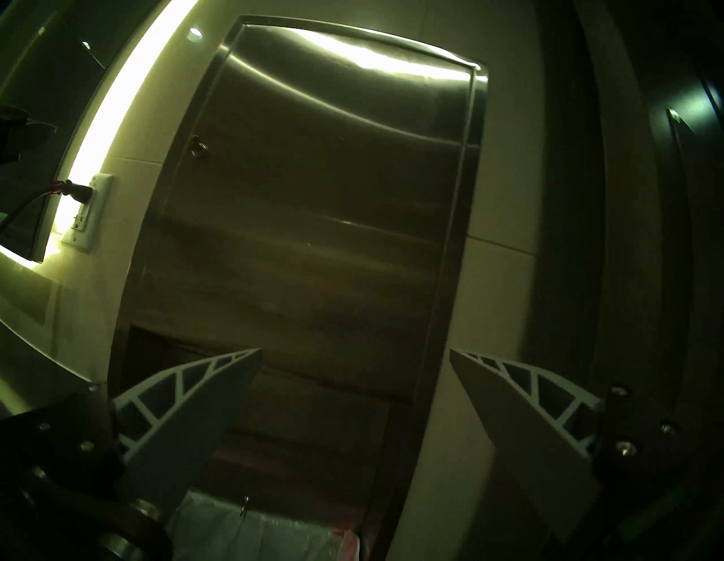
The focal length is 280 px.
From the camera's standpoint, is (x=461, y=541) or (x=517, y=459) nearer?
(x=517, y=459)

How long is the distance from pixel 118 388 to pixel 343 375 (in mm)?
310

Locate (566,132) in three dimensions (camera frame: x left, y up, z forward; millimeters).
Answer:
(-357, 250, 406)

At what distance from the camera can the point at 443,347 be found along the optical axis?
35.9 cm

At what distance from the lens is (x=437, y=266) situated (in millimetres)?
365

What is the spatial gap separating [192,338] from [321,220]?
0.751ft

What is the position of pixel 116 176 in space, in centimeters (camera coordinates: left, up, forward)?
(35.9, 15.2, 34.9)

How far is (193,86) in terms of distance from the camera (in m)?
0.366

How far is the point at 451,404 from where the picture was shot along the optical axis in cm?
36.7

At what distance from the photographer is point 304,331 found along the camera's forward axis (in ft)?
1.154

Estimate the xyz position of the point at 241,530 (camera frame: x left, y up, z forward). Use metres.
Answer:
(0.213, -0.462, 0.416)

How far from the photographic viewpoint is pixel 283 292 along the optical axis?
351mm

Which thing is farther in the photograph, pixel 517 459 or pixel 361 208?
pixel 361 208

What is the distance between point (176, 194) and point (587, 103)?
70.6 centimetres

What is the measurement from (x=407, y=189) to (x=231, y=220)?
0.238 metres

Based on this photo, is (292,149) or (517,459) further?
(292,149)

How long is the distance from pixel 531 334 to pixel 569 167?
283 mm

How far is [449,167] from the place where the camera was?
374mm

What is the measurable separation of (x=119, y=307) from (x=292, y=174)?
29.7cm

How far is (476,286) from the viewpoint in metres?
0.382

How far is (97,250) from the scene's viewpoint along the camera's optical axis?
1.111 ft
